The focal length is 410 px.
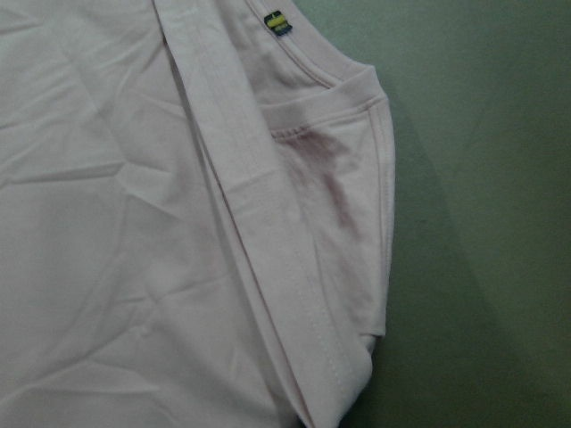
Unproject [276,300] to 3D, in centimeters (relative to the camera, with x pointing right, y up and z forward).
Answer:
(-0.6, -4.6, 21.7)

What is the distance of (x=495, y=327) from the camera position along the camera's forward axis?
0.218 meters

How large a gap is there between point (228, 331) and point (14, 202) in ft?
0.507

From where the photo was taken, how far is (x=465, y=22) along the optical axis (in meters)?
0.253

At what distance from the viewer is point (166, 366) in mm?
226

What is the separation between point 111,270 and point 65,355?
0.171 feet

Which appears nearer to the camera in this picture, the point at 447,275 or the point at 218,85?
the point at 447,275

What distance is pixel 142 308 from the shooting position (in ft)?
0.760

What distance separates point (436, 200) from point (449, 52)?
93 millimetres

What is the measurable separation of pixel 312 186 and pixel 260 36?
0.340 ft

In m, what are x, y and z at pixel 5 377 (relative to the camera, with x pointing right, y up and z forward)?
(-0.156, -0.092, 0.228)

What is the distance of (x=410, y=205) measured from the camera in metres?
0.234

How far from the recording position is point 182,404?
0.729 ft

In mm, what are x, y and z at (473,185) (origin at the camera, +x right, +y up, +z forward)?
(106, 16, 233)

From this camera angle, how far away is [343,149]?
0.242 meters

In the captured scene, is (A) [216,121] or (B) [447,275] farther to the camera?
(A) [216,121]

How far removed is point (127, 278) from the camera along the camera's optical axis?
23.6 centimetres

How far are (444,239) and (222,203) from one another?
0.127 metres

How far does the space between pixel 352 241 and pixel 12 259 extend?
0.201m

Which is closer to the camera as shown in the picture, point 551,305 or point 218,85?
point 551,305

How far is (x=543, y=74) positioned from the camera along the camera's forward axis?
0.796ft
